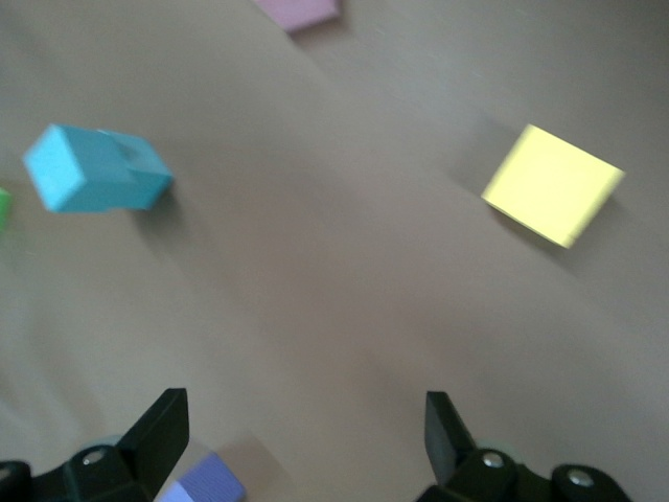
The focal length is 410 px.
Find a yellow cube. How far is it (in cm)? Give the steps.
Pixel: (553, 185)
Opposite edges: (526, 228), (575, 147)
Apparent size = √((575 - 526)² + (228 - 147)²) = 95 px
Physical size ≈ 6.2 cm
Distance = focal length × physical size / apparent size = 410 × 6.2 / 95 = 26.8 cm
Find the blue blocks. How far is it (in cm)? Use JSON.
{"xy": [93, 169], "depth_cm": 39.6}
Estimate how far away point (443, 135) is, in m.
0.357
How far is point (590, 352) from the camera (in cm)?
32.6
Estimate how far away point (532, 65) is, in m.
0.328
